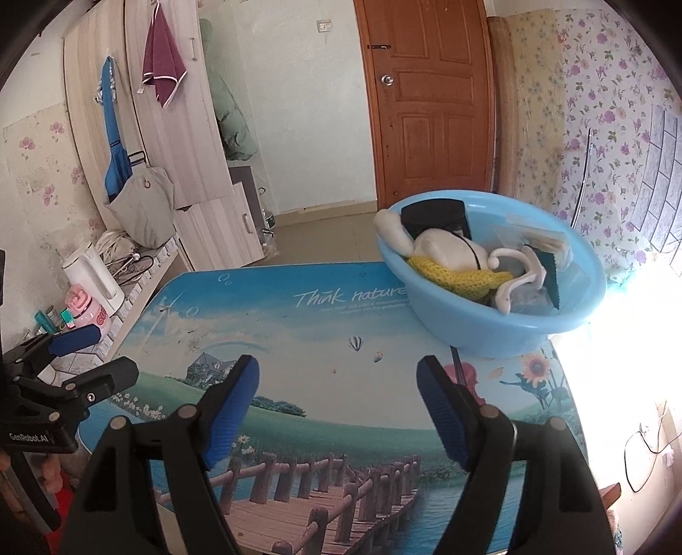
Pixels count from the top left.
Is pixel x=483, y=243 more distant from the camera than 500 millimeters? no
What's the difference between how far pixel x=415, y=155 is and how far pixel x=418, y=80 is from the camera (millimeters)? 324 millimeters
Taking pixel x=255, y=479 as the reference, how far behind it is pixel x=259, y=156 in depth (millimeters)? 1234 millimeters
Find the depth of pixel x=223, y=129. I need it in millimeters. 975 millimeters
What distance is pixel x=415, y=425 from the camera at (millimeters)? 186 millimeters
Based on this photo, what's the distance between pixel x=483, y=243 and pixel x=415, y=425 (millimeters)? 175 millimeters
